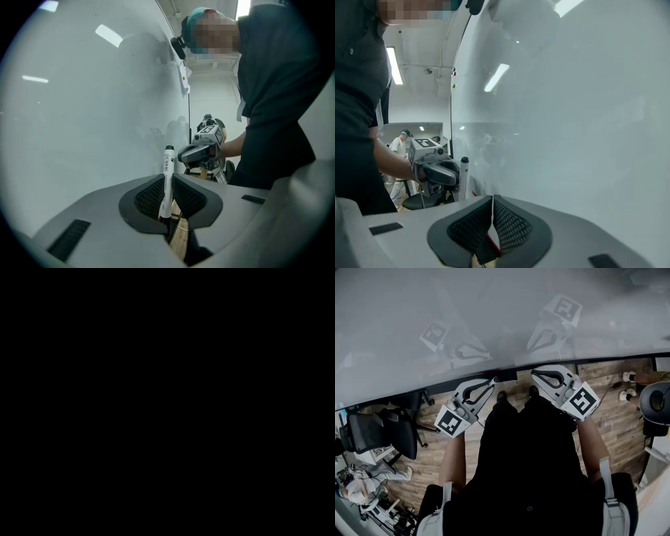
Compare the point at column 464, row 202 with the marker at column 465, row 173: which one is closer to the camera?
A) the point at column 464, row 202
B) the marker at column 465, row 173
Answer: A
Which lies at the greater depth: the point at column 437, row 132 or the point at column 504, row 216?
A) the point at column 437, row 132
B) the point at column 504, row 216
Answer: A
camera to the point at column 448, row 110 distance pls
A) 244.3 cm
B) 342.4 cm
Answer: B
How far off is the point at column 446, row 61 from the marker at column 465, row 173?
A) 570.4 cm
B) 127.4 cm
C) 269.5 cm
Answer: C
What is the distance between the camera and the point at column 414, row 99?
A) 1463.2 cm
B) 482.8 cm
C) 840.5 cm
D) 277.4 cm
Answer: D
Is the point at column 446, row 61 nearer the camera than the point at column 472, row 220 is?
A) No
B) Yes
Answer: A
